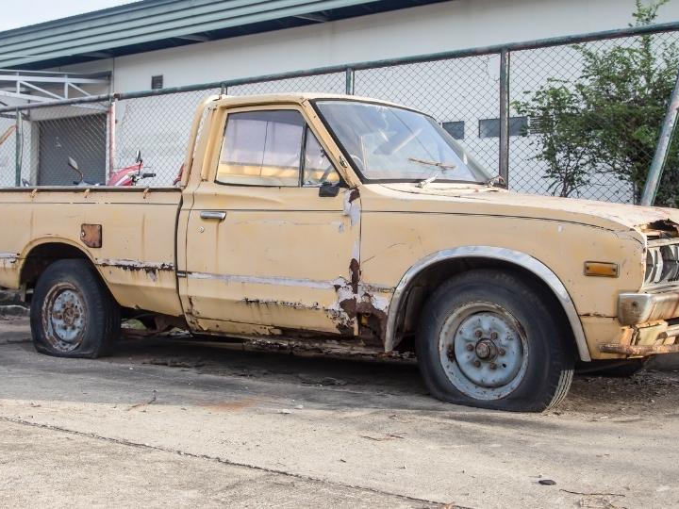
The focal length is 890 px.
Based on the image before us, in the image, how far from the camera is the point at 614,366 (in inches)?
214

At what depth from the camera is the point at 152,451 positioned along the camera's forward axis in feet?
13.2

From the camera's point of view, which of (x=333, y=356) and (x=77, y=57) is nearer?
(x=333, y=356)

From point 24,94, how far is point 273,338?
17462 mm

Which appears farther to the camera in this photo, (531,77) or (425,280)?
(531,77)

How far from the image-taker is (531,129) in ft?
33.6

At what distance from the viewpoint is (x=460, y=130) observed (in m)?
14.2

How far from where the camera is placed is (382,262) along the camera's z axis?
5.18 meters

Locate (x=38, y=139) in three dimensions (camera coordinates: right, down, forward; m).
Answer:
(-7.47, -2.84, 22.12)

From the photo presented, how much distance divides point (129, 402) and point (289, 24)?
1435 cm

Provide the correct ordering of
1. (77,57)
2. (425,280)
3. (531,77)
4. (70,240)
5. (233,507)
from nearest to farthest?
(233,507)
(425,280)
(70,240)
(531,77)
(77,57)

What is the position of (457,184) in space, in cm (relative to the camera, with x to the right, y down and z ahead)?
(78, -46, 580)

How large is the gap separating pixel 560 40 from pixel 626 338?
3490 millimetres

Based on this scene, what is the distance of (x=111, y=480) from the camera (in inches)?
142

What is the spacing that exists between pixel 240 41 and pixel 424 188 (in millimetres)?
14930

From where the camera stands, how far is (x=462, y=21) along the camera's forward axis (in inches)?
629

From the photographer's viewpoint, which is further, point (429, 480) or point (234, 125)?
point (234, 125)

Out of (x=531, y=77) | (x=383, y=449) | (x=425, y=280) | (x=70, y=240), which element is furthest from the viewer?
(x=531, y=77)

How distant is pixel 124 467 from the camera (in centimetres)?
377

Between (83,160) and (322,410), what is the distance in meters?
17.3

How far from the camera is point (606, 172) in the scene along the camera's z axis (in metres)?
9.60

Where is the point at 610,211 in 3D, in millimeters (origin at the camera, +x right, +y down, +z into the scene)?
(1440, -228, 4687)

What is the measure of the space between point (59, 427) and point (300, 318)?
5.35ft
